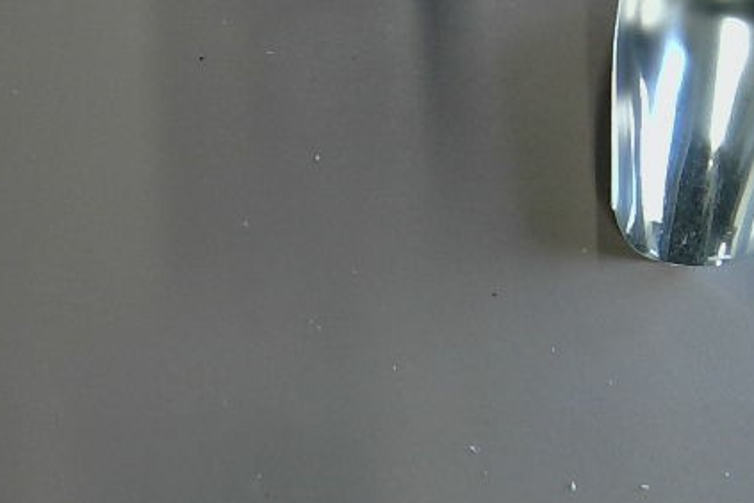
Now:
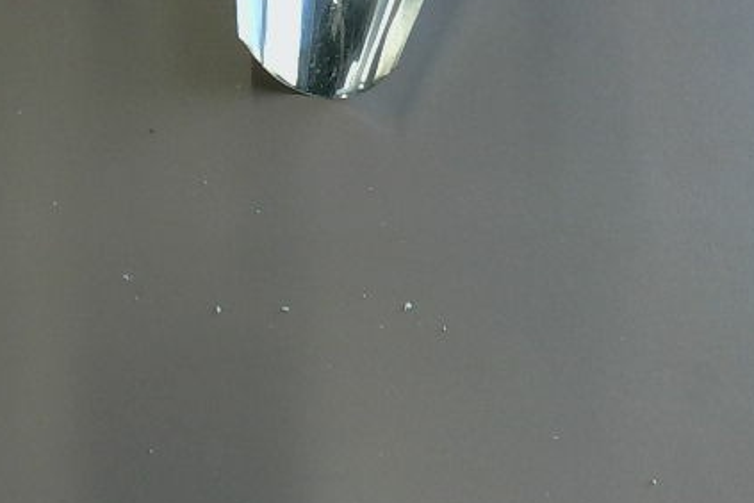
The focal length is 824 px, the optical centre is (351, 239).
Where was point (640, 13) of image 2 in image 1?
out of view
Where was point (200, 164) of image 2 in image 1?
[547, 331]
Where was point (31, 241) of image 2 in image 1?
[368, 407]
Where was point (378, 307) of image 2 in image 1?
[743, 487]
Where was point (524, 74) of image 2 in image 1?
out of view
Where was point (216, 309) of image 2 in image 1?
[570, 485]
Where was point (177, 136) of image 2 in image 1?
[521, 300]
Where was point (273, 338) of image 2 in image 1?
out of view
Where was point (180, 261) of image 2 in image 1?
[530, 432]
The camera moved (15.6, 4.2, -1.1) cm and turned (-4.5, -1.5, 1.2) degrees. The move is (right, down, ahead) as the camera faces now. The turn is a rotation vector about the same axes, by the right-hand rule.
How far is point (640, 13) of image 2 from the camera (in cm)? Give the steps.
Same point in image 1: out of view, so can't triangulate
Depth ≈ 34.6 cm
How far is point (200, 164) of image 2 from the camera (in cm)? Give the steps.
Same point in image 1: (547, 331)
Lens distortion: small
Corrected for the turn = (547, 331) rotated by (4.5, 1.5, -1.2) degrees = (570, 262)
Parallax in x = 570 − 200 = 370 px
Pixels from centre = 570 − 351 = 219 px
Depth = (focal length × move right − pixels from centre × move ahead) ÷ parallax = (824 × 15.6 − 219 × (-1.1)) ÷ 370 = (12854.4 − (-240.9)) ÷ 370 = 13095.3 ÷ 370 = 35.4 cm
